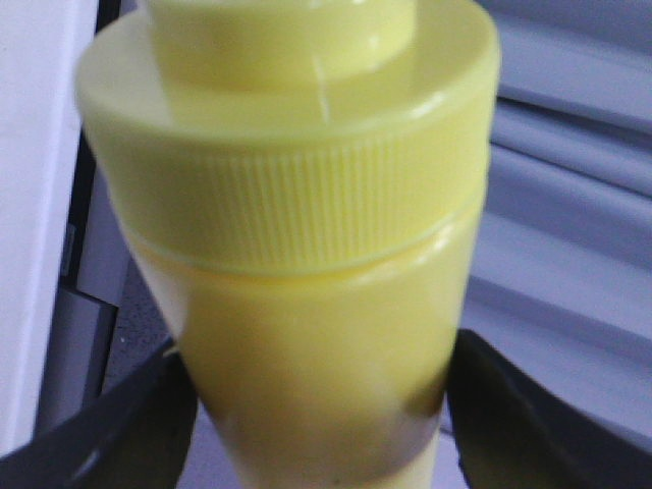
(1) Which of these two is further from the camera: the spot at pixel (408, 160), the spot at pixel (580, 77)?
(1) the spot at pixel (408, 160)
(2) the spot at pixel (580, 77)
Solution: (2) the spot at pixel (580, 77)
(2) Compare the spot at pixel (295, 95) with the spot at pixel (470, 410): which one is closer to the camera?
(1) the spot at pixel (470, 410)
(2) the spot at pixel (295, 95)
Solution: (2) the spot at pixel (295, 95)
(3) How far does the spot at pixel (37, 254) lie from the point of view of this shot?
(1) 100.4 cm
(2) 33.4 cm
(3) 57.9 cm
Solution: (2) 33.4 cm
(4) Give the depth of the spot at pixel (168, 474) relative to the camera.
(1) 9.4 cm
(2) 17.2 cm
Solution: (1) 9.4 cm
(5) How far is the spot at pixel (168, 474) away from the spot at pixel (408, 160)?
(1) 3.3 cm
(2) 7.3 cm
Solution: (2) 7.3 cm
